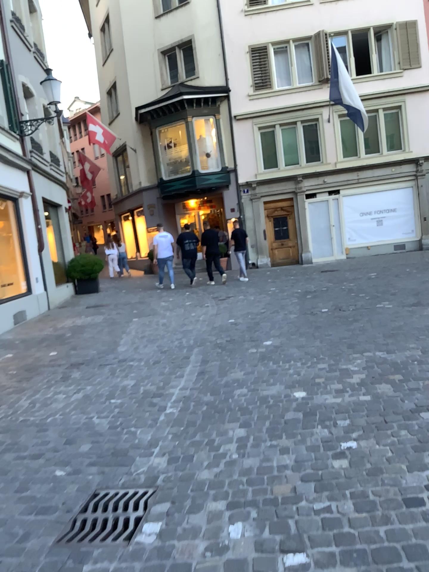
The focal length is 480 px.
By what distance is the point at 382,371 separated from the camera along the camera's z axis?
3.83m

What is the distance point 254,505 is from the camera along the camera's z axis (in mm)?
2230

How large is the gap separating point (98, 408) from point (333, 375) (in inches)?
75.4

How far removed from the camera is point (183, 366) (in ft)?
15.9

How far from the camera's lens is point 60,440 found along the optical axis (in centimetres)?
330

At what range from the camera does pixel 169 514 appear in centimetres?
228

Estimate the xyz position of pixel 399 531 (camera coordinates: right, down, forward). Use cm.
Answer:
(74, 100, 189)

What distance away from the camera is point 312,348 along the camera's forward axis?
4.81m

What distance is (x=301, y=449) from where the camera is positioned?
8.85ft

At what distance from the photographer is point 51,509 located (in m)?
2.45

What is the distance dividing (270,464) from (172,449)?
0.68 meters

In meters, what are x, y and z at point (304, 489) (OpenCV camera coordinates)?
(0.44, 1.01, 2.30)

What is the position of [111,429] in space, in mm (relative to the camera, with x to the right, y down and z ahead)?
(-725, 1063, 3396)

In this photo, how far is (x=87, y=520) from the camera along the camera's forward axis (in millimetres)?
2346

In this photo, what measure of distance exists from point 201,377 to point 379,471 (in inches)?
88.2

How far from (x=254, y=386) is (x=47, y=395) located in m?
1.88
